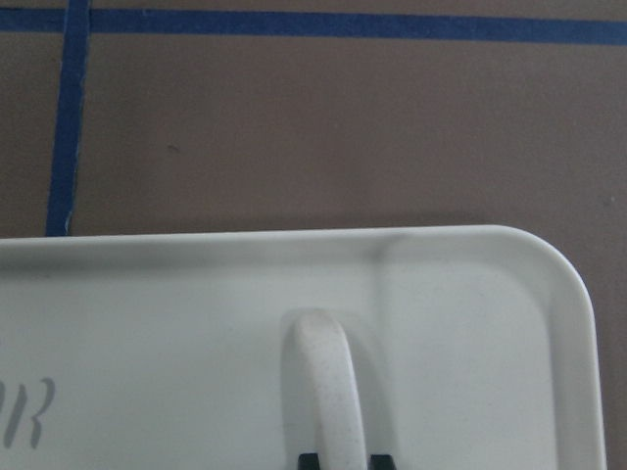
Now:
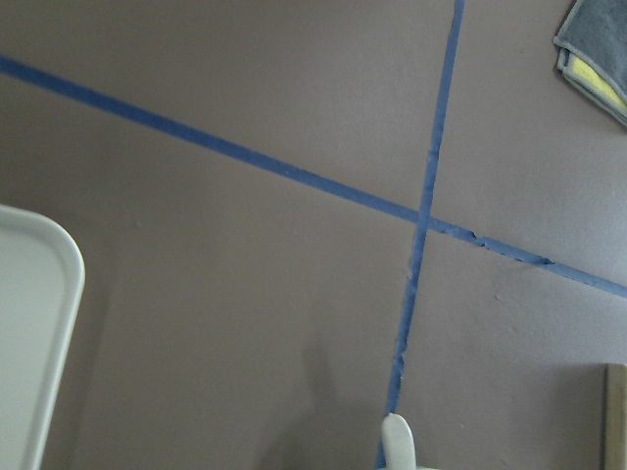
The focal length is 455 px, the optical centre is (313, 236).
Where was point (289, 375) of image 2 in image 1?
out of view
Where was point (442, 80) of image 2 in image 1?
out of view
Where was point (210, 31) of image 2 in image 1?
out of view
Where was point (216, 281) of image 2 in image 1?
out of view
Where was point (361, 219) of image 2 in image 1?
out of view
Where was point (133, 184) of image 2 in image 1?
[573, 138]
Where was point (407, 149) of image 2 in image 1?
out of view
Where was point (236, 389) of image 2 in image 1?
out of view
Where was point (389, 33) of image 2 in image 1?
out of view
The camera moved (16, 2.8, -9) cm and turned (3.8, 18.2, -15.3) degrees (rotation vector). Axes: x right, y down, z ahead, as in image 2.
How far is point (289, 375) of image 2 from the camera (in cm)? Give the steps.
Same point in image 1: out of view, so can't triangulate
Depth by eye ≈ 30.7 cm
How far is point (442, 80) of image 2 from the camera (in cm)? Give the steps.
Same point in image 1: out of view, so can't triangulate
Depth by eye ≈ 38.2 cm
